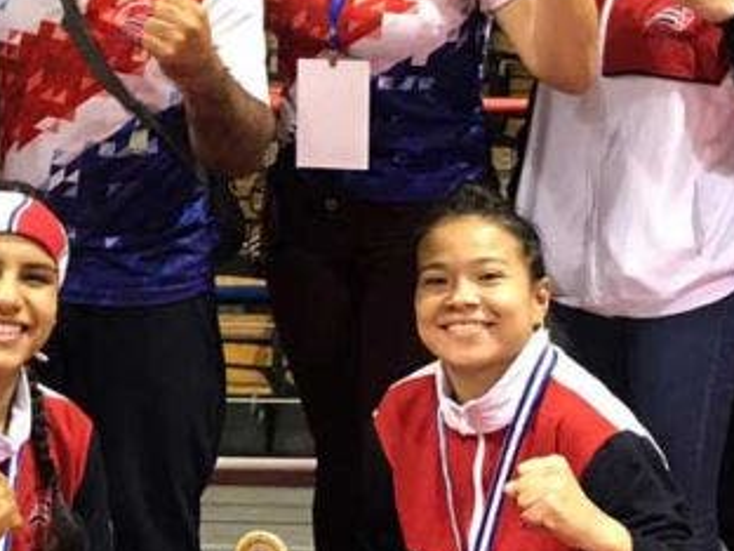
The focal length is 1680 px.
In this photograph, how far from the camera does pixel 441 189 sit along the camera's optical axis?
2174 millimetres

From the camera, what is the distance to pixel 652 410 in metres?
2.21

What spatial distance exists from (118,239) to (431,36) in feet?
1.51

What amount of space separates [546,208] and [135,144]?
0.56m

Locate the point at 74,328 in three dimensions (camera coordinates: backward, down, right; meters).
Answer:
(-2.09, 0.07, -0.37)

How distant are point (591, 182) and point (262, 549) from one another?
2.07 ft

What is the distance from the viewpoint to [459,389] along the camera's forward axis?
82.6 inches

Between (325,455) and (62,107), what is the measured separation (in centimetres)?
64

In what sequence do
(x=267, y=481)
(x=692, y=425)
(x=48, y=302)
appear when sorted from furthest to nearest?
(x=267, y=481)
(x=692, y=425)
(x=48, y=302)

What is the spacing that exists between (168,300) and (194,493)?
262 mm

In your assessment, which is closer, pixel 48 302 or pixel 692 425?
pixel 48 302

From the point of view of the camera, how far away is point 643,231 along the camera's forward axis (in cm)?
214

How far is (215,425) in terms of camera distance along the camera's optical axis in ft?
7.12

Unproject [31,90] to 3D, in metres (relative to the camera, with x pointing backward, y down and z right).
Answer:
(-2.04, -0.23, -0.41)

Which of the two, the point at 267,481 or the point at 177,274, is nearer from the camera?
the point at 177,274

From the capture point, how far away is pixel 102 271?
6.74 feet

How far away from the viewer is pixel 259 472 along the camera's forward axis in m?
2.83

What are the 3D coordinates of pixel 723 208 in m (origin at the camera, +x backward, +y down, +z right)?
(-2.16, -0.08, 0.44)

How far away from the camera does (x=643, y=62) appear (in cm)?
213

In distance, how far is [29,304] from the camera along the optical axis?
1.83 m

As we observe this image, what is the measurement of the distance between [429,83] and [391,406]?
1.33 feet

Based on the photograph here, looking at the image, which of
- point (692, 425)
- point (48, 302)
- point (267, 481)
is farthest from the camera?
point (267, 481)
